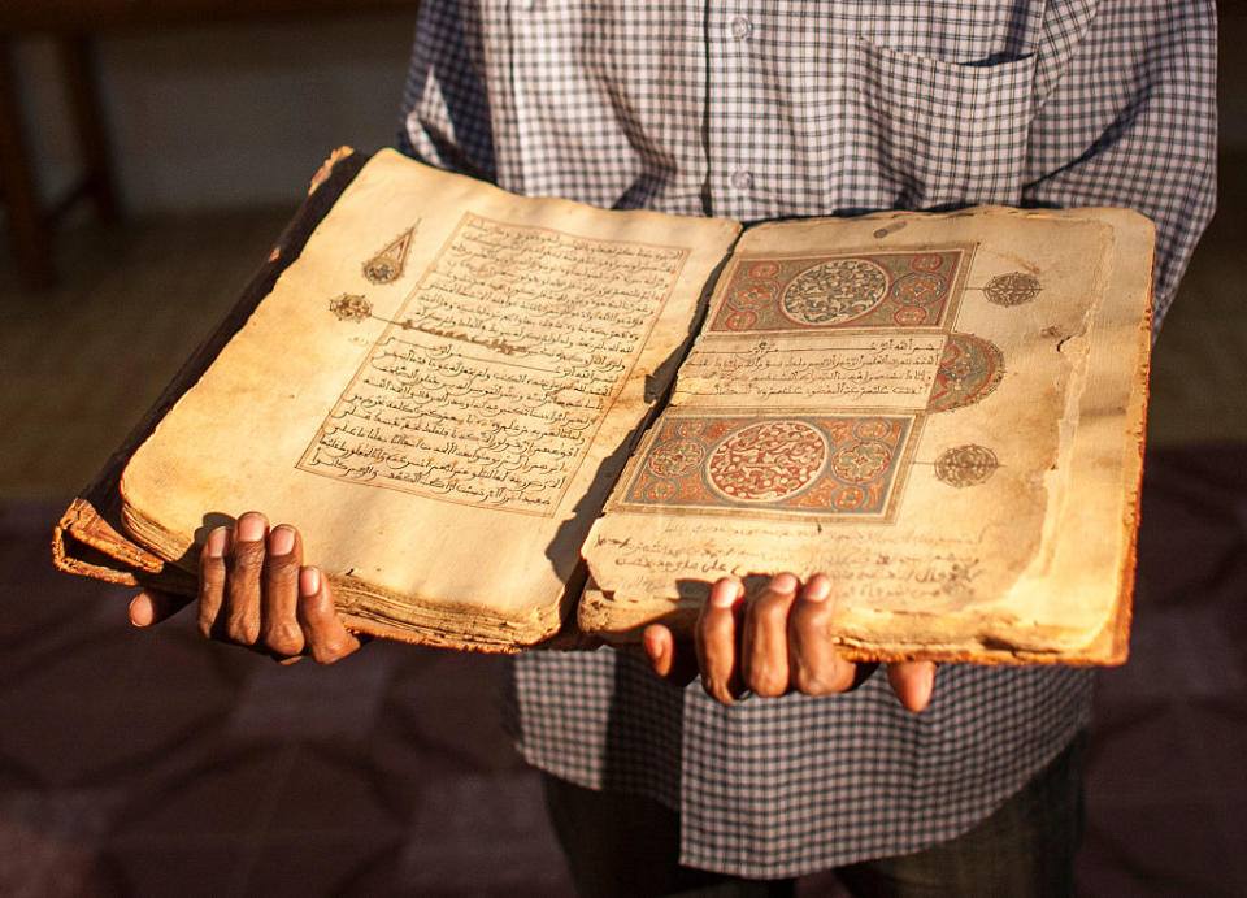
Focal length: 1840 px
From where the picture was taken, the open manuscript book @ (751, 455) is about 83.5 cm away.
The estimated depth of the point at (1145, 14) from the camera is 95.1 cm.
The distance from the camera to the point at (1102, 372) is 82.0 cm.
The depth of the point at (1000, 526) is 77.1 cm.
